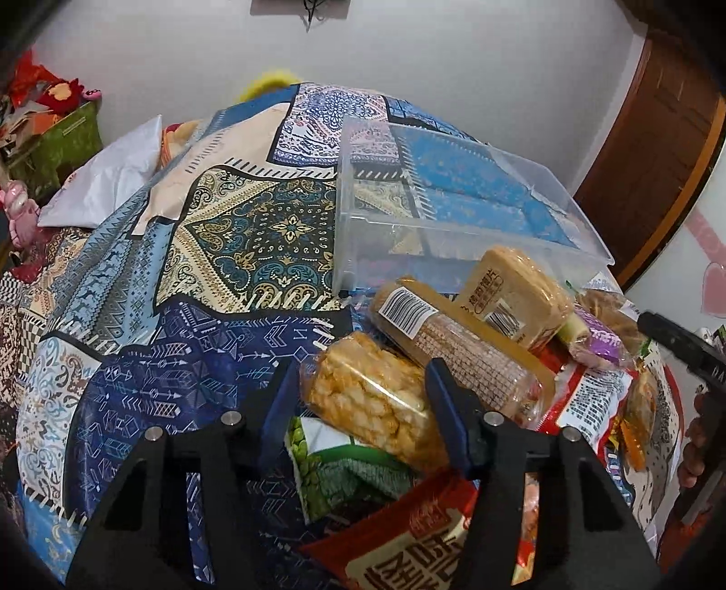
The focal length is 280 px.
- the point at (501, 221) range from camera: 29.6 cm
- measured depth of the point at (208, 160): 27.7 cm
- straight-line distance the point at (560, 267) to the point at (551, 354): 8.8 cm
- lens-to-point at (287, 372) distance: 9.9 cm
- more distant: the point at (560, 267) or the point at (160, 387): the point at (560, 267)
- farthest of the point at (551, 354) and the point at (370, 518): the point at (551, 354)
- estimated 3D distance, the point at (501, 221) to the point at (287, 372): 29.9 cm
